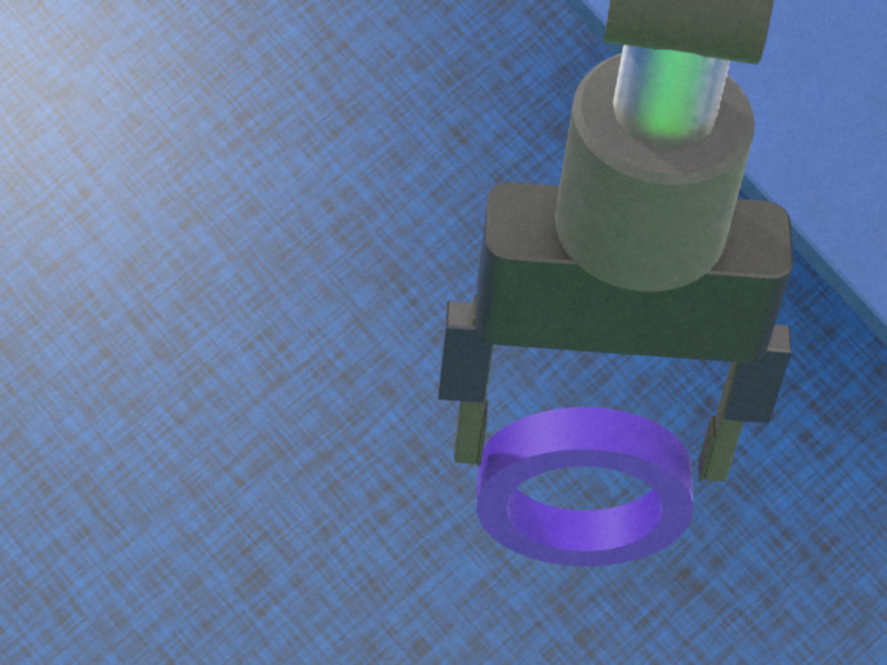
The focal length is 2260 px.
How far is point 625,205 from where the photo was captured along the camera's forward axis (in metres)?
0.88

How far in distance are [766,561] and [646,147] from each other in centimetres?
109.3

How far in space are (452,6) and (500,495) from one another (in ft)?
3.35

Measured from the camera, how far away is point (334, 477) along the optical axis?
193.8cm

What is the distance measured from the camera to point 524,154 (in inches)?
79.06

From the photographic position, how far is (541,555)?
3.725 feet

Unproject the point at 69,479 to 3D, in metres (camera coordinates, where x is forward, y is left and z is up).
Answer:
(1.938, 0.321, -0.127)

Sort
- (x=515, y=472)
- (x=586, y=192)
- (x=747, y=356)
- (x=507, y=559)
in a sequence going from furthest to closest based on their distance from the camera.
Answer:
(x=507, y=559) → (x=515, y=472) → (x=747, y=356) → (x=586, y=192)

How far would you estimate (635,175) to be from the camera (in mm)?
870

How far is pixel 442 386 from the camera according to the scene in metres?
1.03

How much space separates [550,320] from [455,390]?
0.08 m

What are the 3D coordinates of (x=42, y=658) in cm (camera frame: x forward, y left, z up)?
(190.1, 33.7, -27.5)

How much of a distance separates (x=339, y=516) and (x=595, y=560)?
31.92 inches

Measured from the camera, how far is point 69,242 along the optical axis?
199.1 centimetres

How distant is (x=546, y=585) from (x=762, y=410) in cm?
89.9

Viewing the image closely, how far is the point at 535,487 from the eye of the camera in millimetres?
1935

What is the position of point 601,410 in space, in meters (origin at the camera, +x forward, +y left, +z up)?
(1.072, -0.075, -0.037)

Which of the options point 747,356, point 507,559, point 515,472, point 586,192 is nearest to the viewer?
point 586,192

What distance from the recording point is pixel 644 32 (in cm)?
82.1

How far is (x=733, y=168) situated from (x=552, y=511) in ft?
1.02

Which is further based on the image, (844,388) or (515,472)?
(844,388)

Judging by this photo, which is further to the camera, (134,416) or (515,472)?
(134,416)
